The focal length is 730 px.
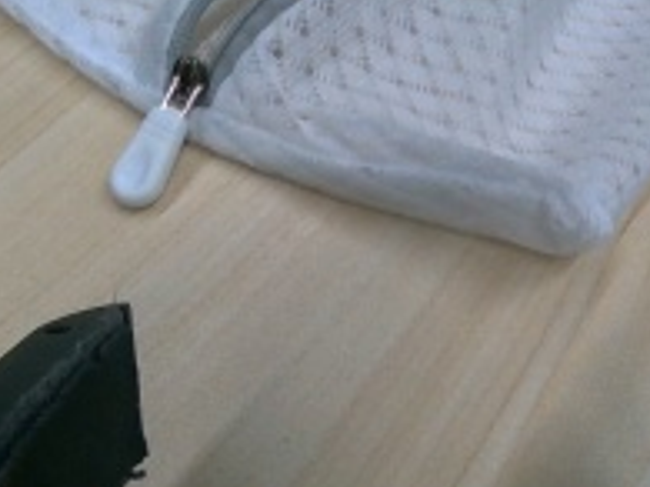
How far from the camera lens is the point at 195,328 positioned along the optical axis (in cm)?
12.8

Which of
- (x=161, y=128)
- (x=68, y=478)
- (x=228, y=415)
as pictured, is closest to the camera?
(x=68, y=478)

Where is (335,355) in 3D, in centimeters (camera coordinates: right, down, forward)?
(0.2, 2.0, 12.6)

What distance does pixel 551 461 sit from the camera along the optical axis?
0.12m

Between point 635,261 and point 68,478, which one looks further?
point 635,261

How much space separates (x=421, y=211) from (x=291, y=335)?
0.04 metres

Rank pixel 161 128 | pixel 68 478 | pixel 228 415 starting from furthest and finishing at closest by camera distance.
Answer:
pixel 161 128, pixel 228 415, pixel 68 478

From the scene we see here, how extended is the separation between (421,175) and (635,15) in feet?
0.24

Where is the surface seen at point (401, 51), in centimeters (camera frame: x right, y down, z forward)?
(1.7, -4.1, 15.8)

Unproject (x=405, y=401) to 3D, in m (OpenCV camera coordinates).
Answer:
(0.014, 0.027, 0.121)

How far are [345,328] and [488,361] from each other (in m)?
0.03

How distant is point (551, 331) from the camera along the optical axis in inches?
5.04

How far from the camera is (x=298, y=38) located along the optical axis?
0.510 feet

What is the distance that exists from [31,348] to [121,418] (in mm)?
14

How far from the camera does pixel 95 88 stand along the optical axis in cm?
15.7

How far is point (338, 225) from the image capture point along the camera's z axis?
140 millimetres

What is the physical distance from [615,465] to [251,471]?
0.06m

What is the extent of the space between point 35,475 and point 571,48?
145 millimetres

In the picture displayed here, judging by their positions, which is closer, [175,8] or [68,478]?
[68,478]

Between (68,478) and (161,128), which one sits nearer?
(68,478)

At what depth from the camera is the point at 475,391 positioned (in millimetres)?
122

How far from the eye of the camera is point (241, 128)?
0.15 m

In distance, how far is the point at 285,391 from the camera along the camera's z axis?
0.12 metres
